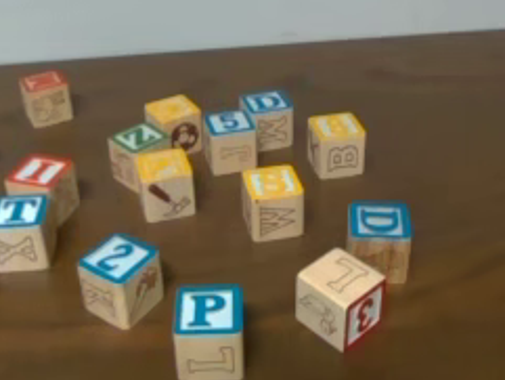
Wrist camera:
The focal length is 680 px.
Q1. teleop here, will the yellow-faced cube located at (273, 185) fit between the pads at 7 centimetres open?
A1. Yes.

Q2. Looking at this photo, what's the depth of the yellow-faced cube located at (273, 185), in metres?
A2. 0.381

